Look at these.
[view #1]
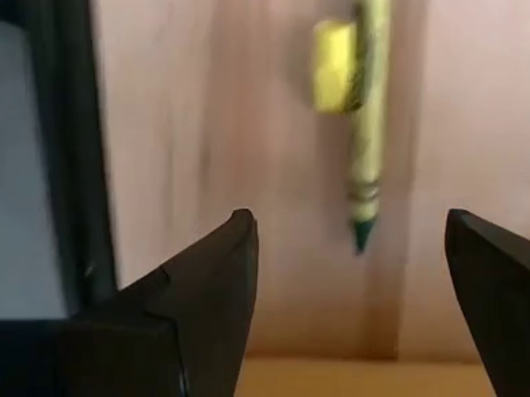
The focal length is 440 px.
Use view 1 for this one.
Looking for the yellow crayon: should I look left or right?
Right
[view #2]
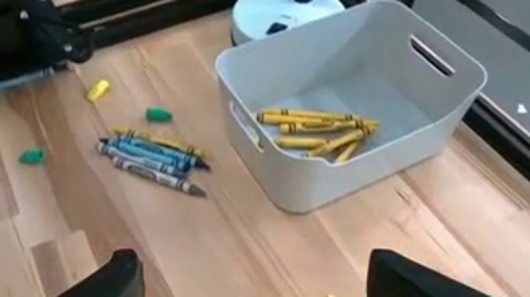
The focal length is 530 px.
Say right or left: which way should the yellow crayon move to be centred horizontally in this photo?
Right
